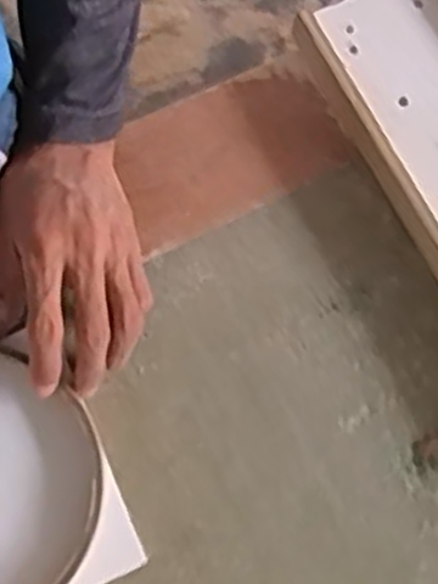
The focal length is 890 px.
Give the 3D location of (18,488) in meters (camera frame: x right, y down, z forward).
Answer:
(-0.115, 0.111, 0.524)

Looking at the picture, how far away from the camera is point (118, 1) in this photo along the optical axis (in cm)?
48.1

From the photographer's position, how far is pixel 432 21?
0.58 m

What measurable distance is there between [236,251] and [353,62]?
0.15 m

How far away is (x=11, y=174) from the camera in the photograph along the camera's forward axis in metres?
0.51

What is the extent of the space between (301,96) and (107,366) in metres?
0.22

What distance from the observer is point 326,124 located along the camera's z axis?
580 millimetres

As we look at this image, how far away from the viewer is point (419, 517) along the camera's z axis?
52.9 centimetres

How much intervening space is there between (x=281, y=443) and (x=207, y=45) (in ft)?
3.34

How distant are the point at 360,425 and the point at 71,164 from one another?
0.752 feet

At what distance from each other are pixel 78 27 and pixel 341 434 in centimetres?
28.1

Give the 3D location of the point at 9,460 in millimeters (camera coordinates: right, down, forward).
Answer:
(-122, 96, 526)

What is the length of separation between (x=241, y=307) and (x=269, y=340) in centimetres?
2.6

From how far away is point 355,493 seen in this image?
53.1 centimetres

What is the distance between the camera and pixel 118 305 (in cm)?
49.6

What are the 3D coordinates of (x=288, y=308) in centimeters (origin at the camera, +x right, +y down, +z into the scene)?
(4.3, 0.9, 55.2)

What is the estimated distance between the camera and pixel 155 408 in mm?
543

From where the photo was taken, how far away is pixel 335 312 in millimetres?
550
